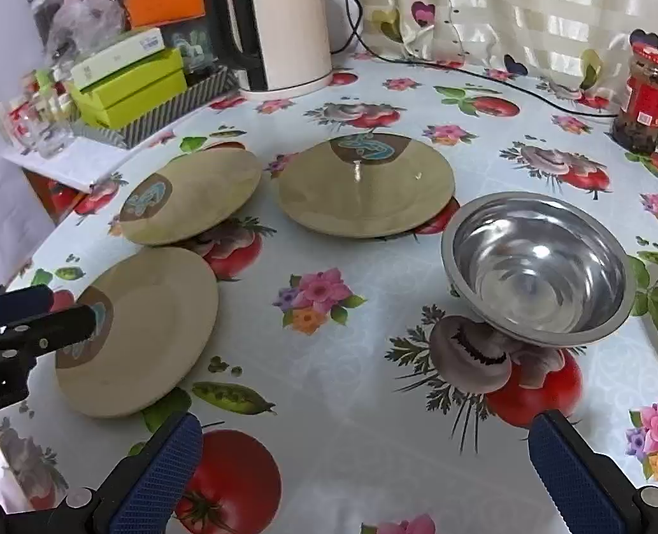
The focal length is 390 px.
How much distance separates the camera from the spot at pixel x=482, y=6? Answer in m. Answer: About 0.444 m
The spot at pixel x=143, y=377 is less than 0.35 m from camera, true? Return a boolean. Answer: True
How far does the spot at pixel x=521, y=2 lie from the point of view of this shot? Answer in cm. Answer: About 40.6 cm
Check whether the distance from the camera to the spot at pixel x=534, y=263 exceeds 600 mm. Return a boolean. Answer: False
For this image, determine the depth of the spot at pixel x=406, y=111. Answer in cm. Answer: About 44.3 cm
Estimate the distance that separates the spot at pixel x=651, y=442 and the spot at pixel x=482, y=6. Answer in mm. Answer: About 564 mm
